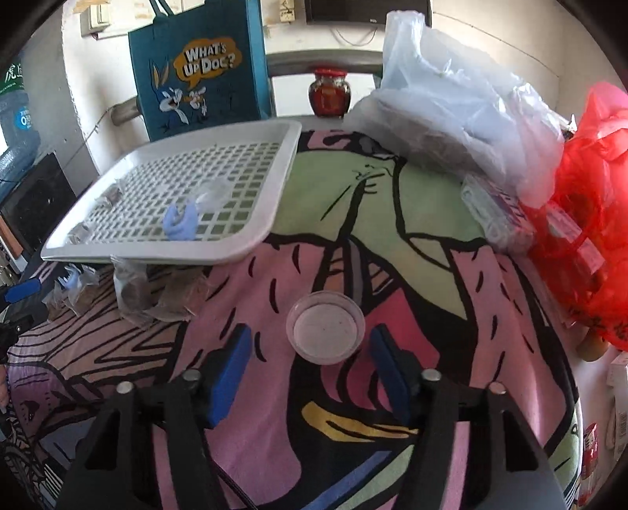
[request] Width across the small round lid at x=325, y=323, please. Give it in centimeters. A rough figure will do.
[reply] approx. 4 centimeters
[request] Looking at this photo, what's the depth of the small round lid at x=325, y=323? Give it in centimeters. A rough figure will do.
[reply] approx. 13 centimeters
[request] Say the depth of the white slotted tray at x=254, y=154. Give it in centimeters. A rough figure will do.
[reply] approx. 27 centimeters
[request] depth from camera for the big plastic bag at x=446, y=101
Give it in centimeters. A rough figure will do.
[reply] approx. 22 centimeters
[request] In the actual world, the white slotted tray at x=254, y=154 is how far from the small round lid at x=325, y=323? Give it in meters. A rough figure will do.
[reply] approx. 0.23 meters
